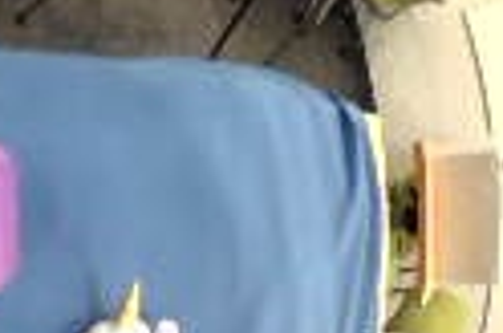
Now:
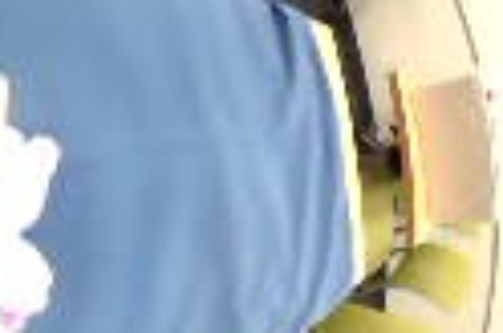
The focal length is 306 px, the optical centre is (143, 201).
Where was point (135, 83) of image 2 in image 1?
[235, 228]
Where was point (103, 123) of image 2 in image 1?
[206, 277]
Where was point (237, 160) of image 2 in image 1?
[306, 285]
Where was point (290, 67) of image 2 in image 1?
[352, 175]
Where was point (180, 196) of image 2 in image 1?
[260, 331]
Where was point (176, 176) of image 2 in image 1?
[259, 313]
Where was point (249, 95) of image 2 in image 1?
[320, 216]
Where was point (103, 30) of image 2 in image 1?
[209, 170]
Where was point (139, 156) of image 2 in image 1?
[233, 302]
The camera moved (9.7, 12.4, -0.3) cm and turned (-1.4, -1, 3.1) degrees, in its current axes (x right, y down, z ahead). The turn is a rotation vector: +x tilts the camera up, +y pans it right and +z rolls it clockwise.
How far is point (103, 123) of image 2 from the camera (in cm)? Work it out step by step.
Same point in image 1: (206, 277)
Lens distortion: small
Without the rotation = (206, 277) rotated by (1.4, 1, -3.1) degrees = (215, 266)
Parallax in y = 266 - 123 = 143 px
Pixels from centre = 266 - 201 = 65 px
Depth = (focal length * move down - pixels from centre * move ahead) / parallax = (306 * 12.4 - 65 * (-0.3)) / 143 = (3794.4 - (-19.5)) / 143 = 3813.9 / 143 = 26.7 cm
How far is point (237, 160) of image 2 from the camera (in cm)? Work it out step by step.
Same point in image 1: (306, 285)
Lens distortion: too large to triangulate
Estimated depth ~ 32.5 cm
